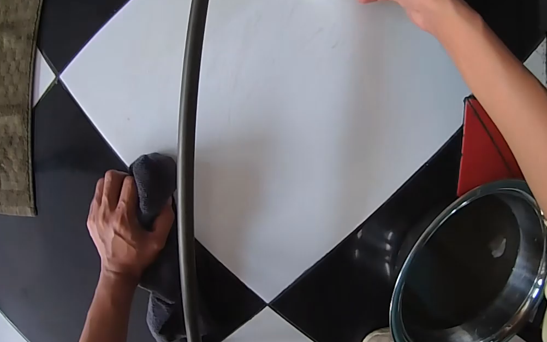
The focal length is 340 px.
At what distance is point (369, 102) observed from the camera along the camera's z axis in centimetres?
38.9

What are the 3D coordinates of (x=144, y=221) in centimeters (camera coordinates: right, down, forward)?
(-14.0, 5.5, 34.4)

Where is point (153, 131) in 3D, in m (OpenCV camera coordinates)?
(-0.141, -0.044, 0.374)

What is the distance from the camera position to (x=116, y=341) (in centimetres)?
29.8

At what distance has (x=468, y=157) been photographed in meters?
0.399

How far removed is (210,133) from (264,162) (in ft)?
0.237

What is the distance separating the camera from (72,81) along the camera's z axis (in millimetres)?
361

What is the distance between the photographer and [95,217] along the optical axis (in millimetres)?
337

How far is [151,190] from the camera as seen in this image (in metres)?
0.341

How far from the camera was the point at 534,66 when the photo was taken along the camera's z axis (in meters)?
0.389

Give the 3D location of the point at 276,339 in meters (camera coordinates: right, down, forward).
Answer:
(-0.001, 0.236, 0.432)

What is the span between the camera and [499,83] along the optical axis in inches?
8.46

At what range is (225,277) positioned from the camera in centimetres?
41.5
